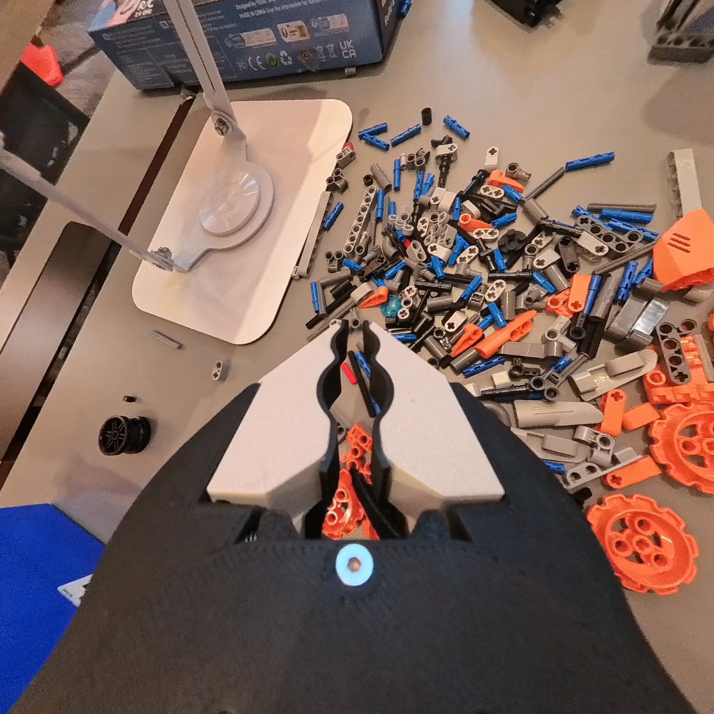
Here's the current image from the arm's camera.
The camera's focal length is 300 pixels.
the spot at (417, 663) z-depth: 0.040 meters.
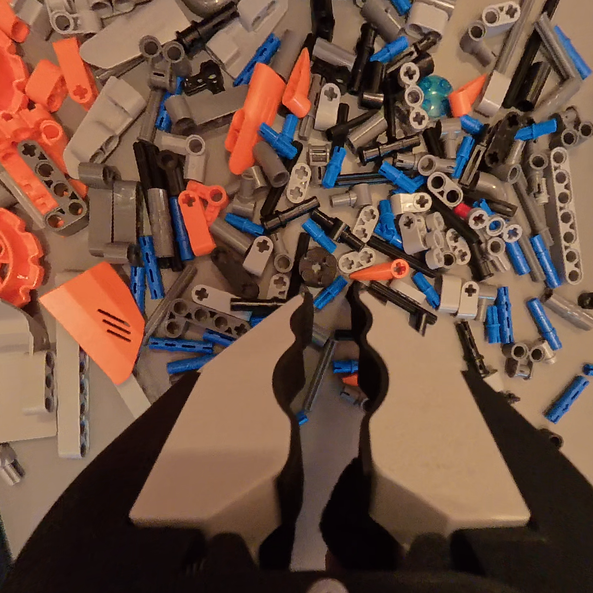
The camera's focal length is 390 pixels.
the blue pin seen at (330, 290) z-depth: 0.157 meters.
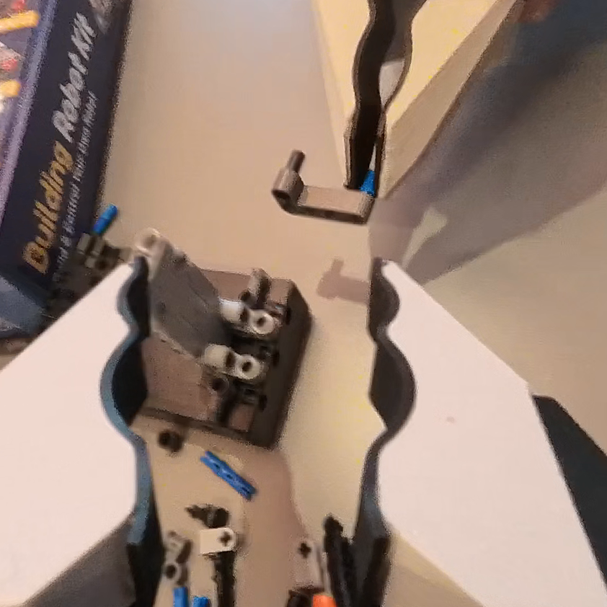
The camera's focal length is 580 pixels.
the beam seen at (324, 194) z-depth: 0.189 meters.
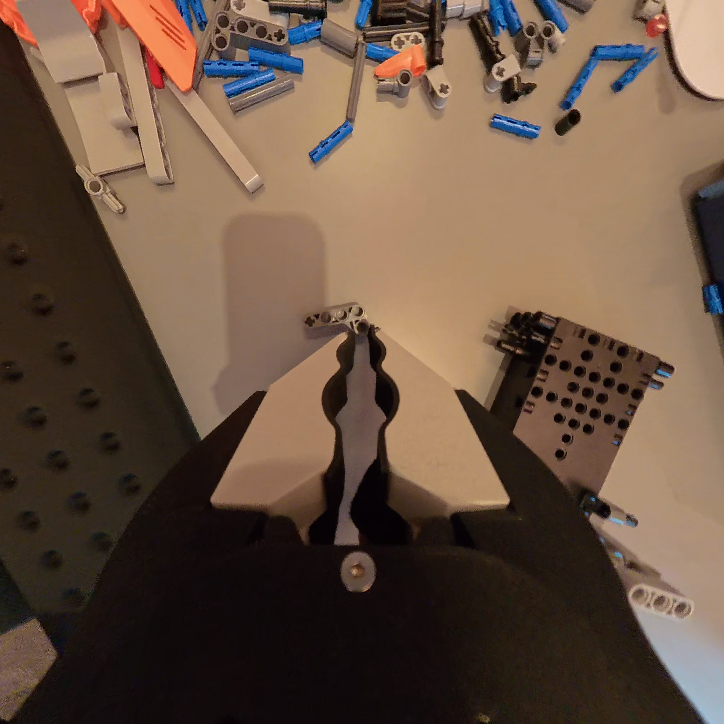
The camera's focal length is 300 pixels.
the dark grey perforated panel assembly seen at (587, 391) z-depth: 0.148 meters.
